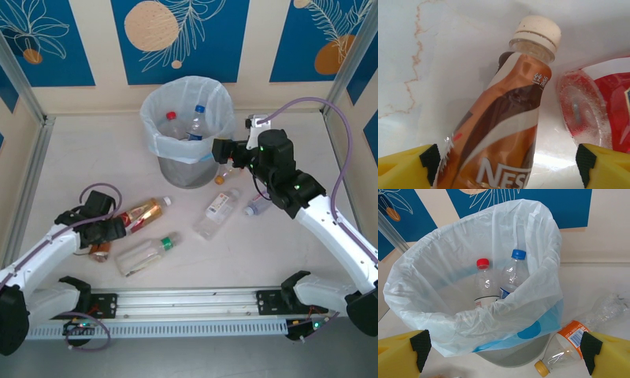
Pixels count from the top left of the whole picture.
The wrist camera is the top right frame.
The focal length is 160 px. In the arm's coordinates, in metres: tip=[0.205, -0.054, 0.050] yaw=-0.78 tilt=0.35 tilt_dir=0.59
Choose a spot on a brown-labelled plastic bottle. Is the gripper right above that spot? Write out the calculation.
Brown-labelled plastic bottle: at (508, 114)
Spot straight below the gripper: (506, 152)
Gap right in the image ≈ 0.000 m
Gap up in the image ≈ 0.025 m
Image right, in the arm's axes = (cos(yaw), sin(yaw)) = (cos(-0.78), sin(-0.78)) = (0.711, -0.703)
Image up, in the arm's axes = (-sin(yaw), cos(yaw)) = (0.703, 0.711)
Move = gap right × image right + gap up × image up = 0.000 × (0.711, -0.703) + 0.025 × (0.703, 0.711) = (0.018, 0.018) m
New position = tip + move = (0.205, -0.054) + (0.018, 0.018) = (0.223, -0.036) m
Distance to move = √(0.018² + 0.018²) = 0.025 m
Lined up (within 0.02 m)? 0.025 ≥ 0.02, so no
